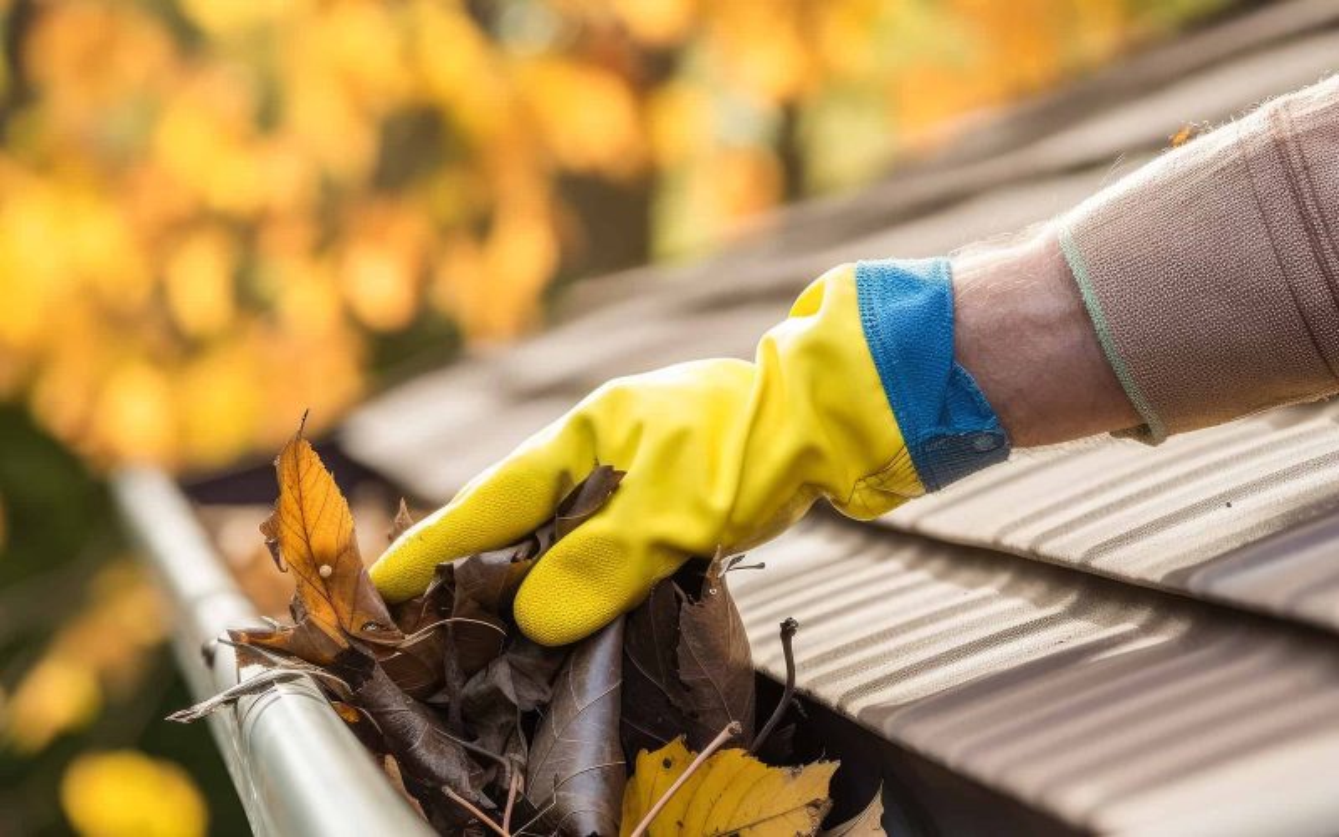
depth reading for the dry brown leaf near <715, 662> ... 831 millimetres.
the blue glove cuff depth estimate ... 873 millimetres.
estimated depth of the yellow rubber glove ... 887 millimetres.
distance from camera to the glove finger near <486, 513> ... 878 millimetres.
estimated 3D distance, the glove finger near <486, 513> to the dry brown leaf near <715, 662> ... 107 millimetres.
